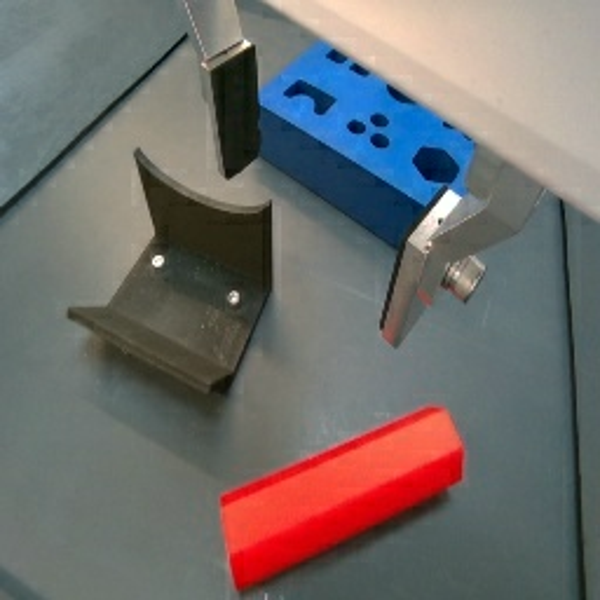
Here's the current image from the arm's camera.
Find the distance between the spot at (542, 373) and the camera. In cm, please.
About 29.5 cm.

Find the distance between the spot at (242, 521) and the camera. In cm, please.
About 20.4 cm.

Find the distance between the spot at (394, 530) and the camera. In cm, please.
About 23.8 cm.

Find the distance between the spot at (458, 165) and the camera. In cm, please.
About 33.7 cm.

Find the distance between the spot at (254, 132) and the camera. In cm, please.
About 16.5 cm.

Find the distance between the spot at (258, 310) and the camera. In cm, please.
About 30.7 cm.

